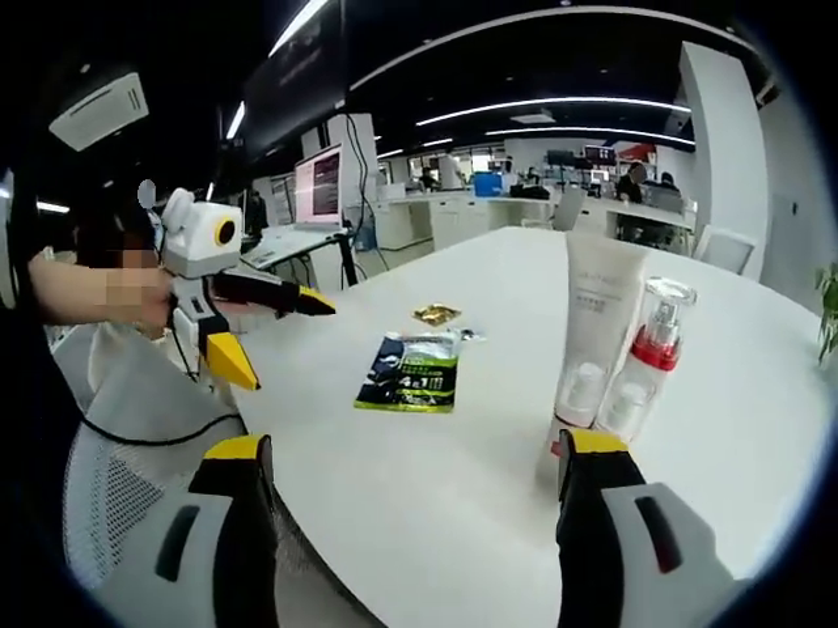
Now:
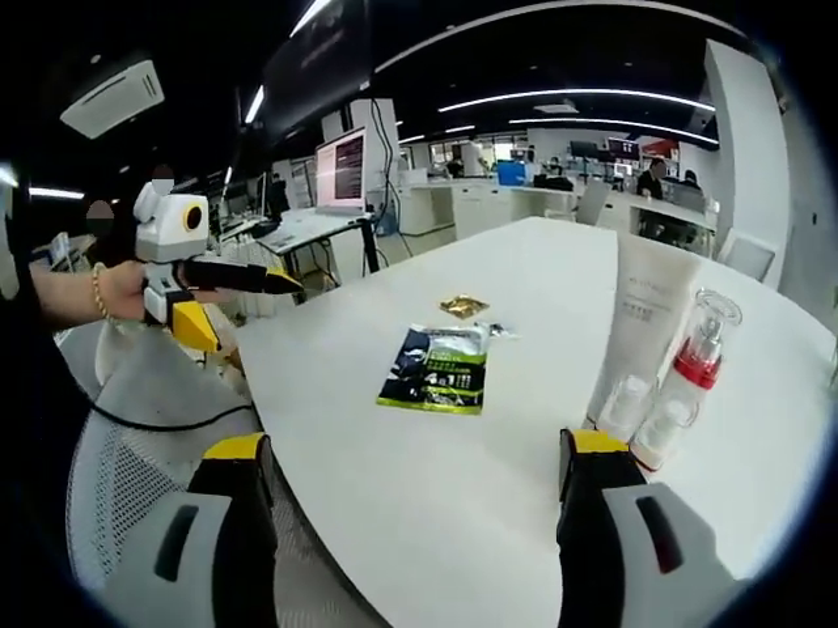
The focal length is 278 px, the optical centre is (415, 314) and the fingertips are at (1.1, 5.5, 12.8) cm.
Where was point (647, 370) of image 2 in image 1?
[604, 358]
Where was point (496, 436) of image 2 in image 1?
[470, 433]
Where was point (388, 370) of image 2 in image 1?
[364, 376]
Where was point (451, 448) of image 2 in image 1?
[425, 445]
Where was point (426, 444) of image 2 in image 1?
[403, 444]
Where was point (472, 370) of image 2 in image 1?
[445, 373]
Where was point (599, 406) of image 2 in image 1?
[559, 394]
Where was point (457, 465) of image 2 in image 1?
[432, 461]
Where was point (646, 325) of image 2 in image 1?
[599, 315]
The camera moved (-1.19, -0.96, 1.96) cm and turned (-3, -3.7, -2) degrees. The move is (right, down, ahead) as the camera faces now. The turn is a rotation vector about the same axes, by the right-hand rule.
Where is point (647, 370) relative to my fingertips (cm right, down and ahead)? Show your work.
In image 1: (604, 358)
Lens distortion: too large to triangulate
Estimated depth ≈ 14.1 cm
Right of the camera ≈ 16.3 cm
Down from the camera ≈ 3.9 cm
From the fingertips = (right, down, depth) - fingertips = (16.3, 3.9, 14.1) - (1.1, 5.5, 12.8) = (15.2, -1.6, 1.3) cm
Between the fingers? no
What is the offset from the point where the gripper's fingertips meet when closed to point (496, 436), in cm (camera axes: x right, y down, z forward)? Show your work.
In image 1: (470, 433)
Lens distortion: too large to triangulate
Estimated depth ≈ 24.0 cm
Right of the camera ≈ 7.8 cm
Down from the camera ≈ 11.7 cm
From the fingertips = (right, down, depth) - fingertips = (7.8, 11.7, 24.0) - (1.1, 5.5, 12.8) = (6.7, 6.2, 11.2) cm
Between the fingers? no
